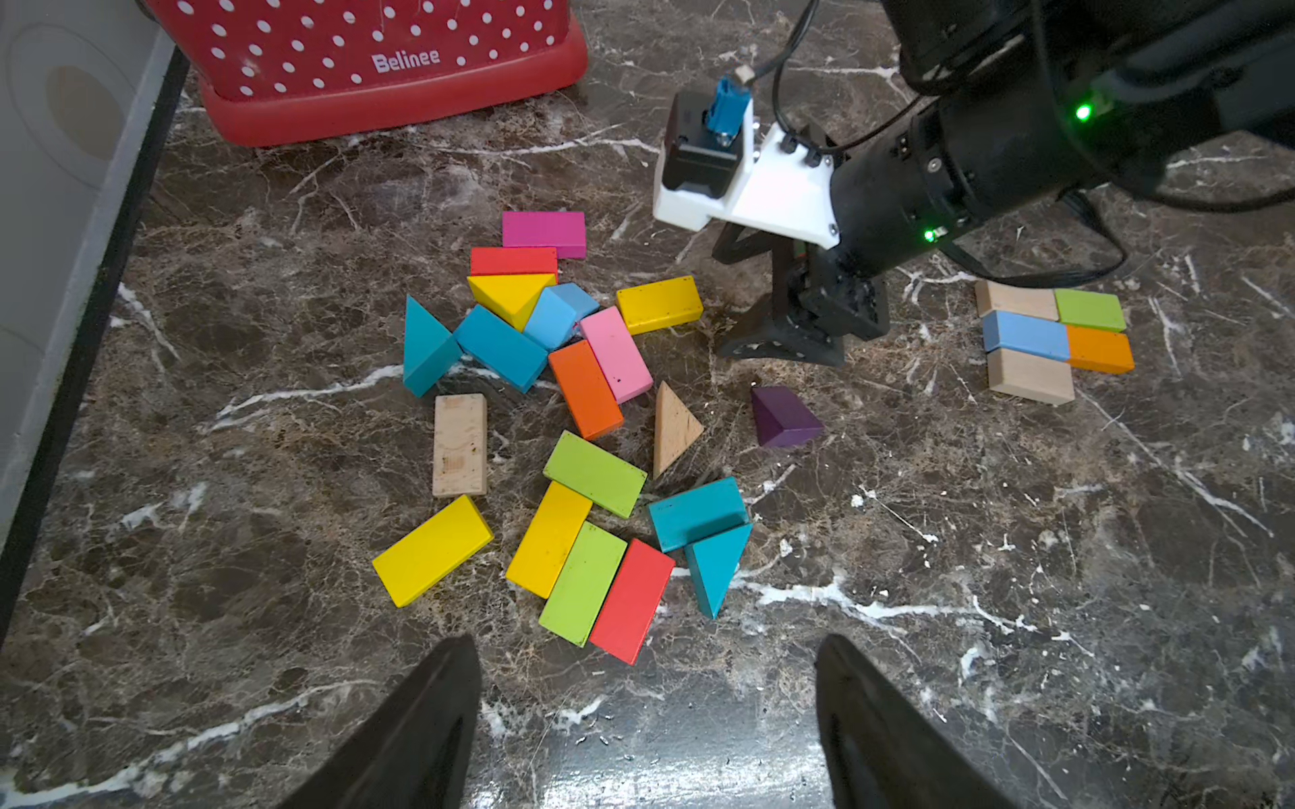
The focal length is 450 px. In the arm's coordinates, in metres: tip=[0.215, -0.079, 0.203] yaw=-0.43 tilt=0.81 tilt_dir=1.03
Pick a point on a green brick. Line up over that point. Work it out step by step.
Green brick: at (581, 584)
Where the gripper would land: (604, 605)
Error right in the image ≈ -0.014 m
Error up in the image ≈ 0.011 m
Image right, in the arm's axes = (cos(yaw), sin(yaw)) = (cos(-0.43), sin(-0.43)) = (0.909, -0.417)
Image up, in the arm's axes = (-sin(yaw), cos(yaw)) = (0.417, 0.909)
Move = error right × image right + error up × image up = -0.014 × (0.909, -0.417) + 0.011 × (0.417, 0.909) = (-0.008, 0.016) m
New position = tip + move = (0.215, -0.079) + (-0.008, 0.016) = (0.207, -0.063) m
Length of the move = √((-0.008)² + 0.016²) = 0.018 m
Lined up already (within 0.02 m)? 0.018 < 0.02, so yes
